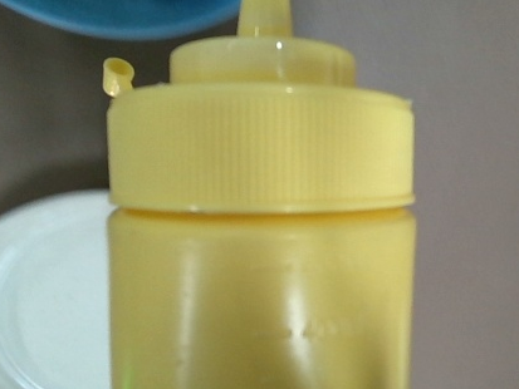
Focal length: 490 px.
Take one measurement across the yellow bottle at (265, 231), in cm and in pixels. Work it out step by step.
True size ≈ 5.4 cm
Endpoints: (109, 235), (413, 228)
Size in the image = √((413 − 109)² + (235 − 228)²) = 304 px
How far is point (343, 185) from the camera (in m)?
0.076
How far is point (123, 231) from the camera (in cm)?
7.9
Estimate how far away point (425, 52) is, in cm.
26.4
